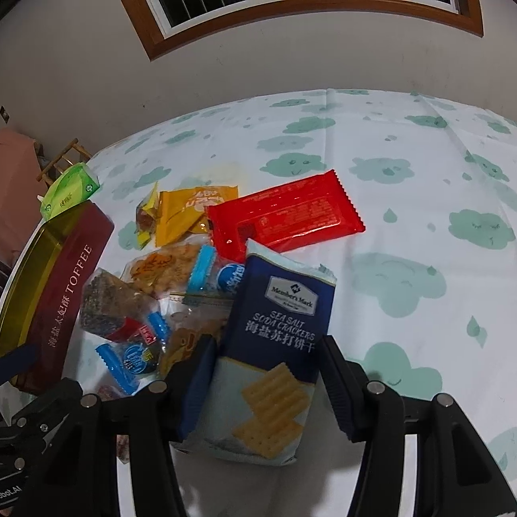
Based on the photo, the length of the red packet located at column 309, row 210 is estimated at eleven centimetres.
Out of the red packet located at column 309, row 210 and the navy soda cracker pack located at column 265, row 378, the one further from the camera is the red packet.
